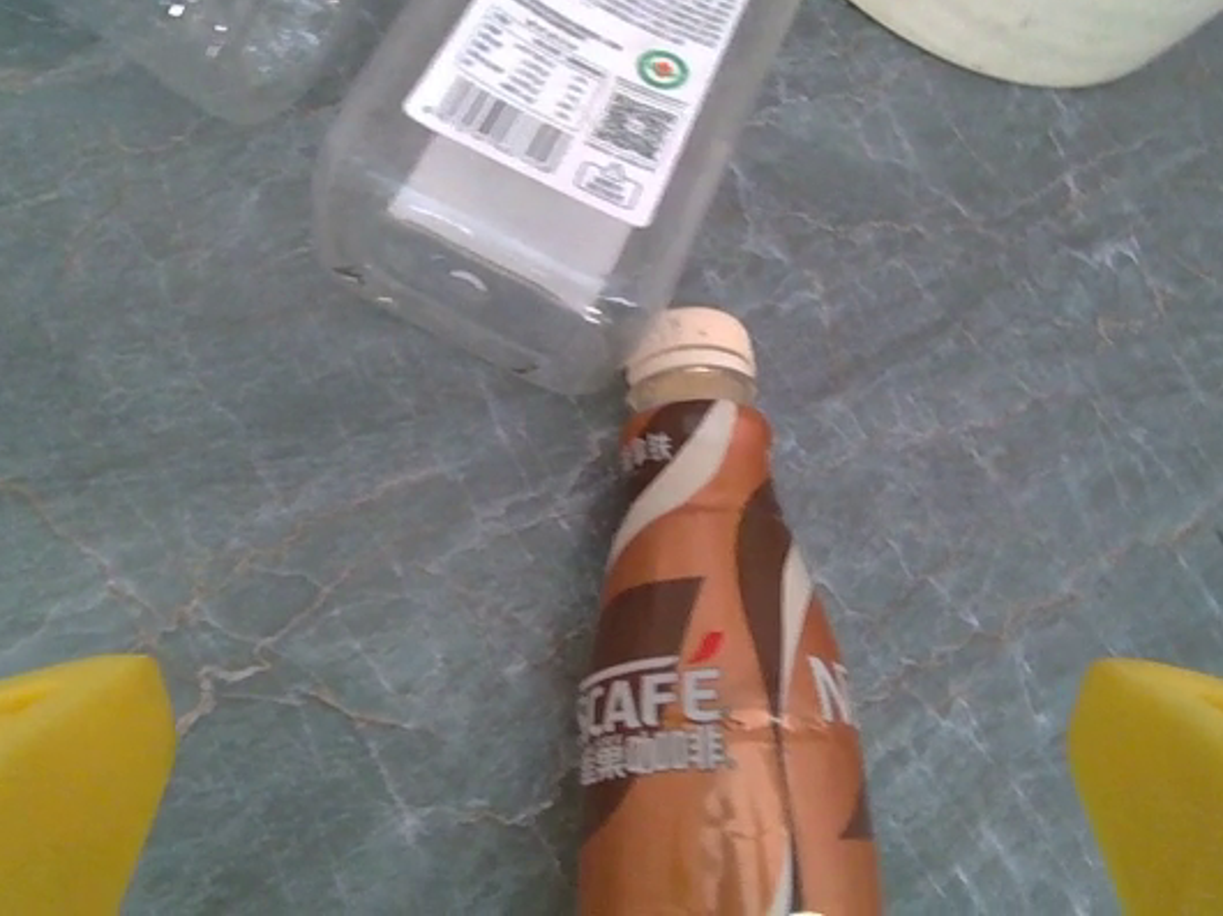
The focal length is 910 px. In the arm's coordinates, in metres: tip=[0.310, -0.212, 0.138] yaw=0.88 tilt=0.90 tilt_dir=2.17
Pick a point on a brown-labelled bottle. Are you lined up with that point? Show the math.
Brown-labelled bottle: at (723, 755)
Spot straight below the gripper: (441, 726)
Offset right in the picture ≈ 0.043 m
Offset up in the picture ≈ -0.006 m
Picture right, in the arm's axes = (cos(yaw), sin(yaw)) = (cos(0.88), sin(0.88)) = (0.637, 0.771)
Picture up, in the arm's axes = (-sin(yaw), cos(yaw)) = (-0.771, 0.637)
Move = offset right * picture right + offset up * picture up = 0.043 * (0.637, 0.771) + (-0.006) * (-0.771, 0.637) = (0.032, 0.029) m
New position = tip + move = (0.310, -0.212) + (0.032, 0.029) = (0.342, -0.183) m
Distance to move = sqrt(0.032^2 + 0.029^2) = 0.043 m
Lined up (within 0.02 m)? 0.043 >= 0.02, so no
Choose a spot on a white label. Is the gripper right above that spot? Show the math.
White label: at (575, 72)
Spot straight below the gripper: (441, 726)
Offset right in the picture ≈ 0.015 m
Offset up in the picture ≈ 0.146 m
Picture right, in the arm's axes = (cos(yaw), sin(yaw)) = (cos(0.88), sin(0.88)) = (0.637, 0.771)
Picture up, in the arm's axes = (-sin(yaw), cos(yaw)) = (-0.771, 0.637)
Move = offset right * picture right + offset up * picture up = 0.015 * (0.637, 0.771) + 0.146 * (-0.771, 0.637) = (-0.103, 0.105) m
New position = tip + move = (0.310, -0.212) + (-0.103, 0.105) = (0.207, -0.107) m
Distance to move = sqrt((-0.103)^2 + 0.105^2) = 0.147 m
Lined up (within 0.02 m)? 0.147 >= 0.02, so no
